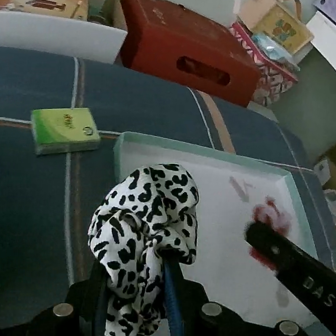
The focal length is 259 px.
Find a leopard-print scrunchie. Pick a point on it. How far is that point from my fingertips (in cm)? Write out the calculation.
Where the fingertips would meet: pixel (132, 261), depth ≈ 13.1 cm
Leopard-print scrunchie: pixel (145, 226), depth ≈ 11.0 cm
Forward = object depth - fingertip depth = 11.0 - 13.1 = -2.1 cm
Right of the fingertips ≈ 0.6 cm
Down from the fingertips ≈ -2.1 cm
Distance = sqrt(forward^2 + right^2 + down^2) = sqrt((-2.1)^2 + 0.6^2 + (-2.1)^2) = 3.0 cm
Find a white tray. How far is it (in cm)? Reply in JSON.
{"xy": [290, 179], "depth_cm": 36.6}
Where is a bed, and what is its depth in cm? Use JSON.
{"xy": [33, 226], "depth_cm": 21.0}
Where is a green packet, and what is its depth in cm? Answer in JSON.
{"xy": [65, 131], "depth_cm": 24.3}
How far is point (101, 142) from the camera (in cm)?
28.3
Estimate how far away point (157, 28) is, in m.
0.416
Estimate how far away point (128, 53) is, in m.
0.469
